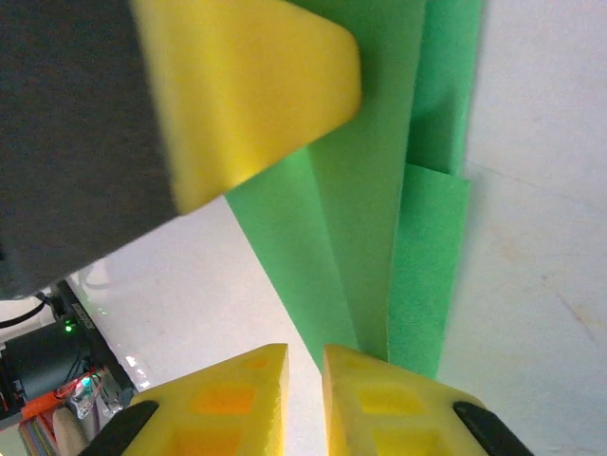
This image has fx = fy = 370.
**After going 0.71 inches forward, am I still short of the paper at pixel column 370, row 237?**
No.

**what's the in-plane offset to the paper at pixel column 370, row 237 from the tool tip's line
[inches]**
0.6 to the right, 1.2 up

